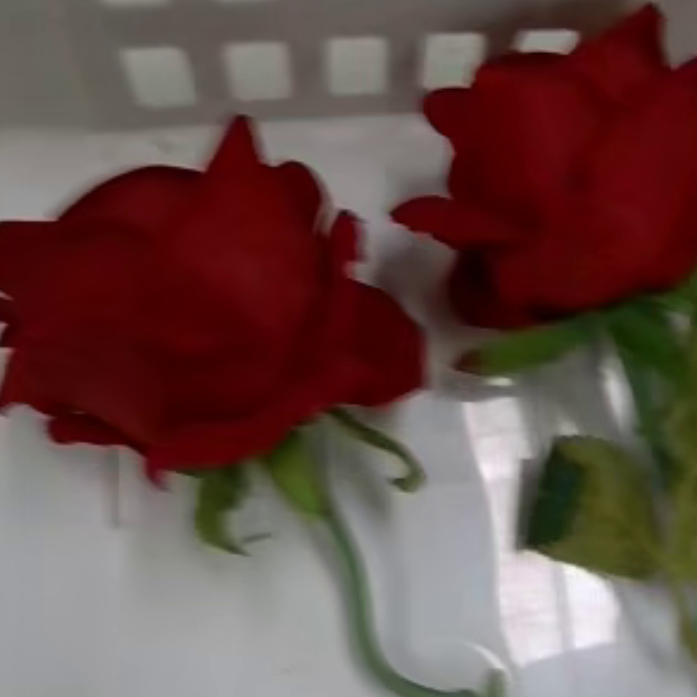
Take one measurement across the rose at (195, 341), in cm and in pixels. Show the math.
Actual size ≈ 6.5 cm
Opposite edges: (123, 175), (246, 456)
Size in pixels = √((246 - 123)² + (456 - 175)²) = 307 px
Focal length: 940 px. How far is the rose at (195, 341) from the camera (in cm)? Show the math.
Distance = focal length · actual size / size in pixels = 940 · 6.5 / 307 = 19.9 cm
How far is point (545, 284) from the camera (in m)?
0.21
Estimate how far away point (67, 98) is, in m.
0.24
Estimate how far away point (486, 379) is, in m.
0.25
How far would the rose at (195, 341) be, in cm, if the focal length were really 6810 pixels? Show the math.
Distance = focal length · actual size / size in pixels = 6810 · 6.5 / 307 = 144.2 cm
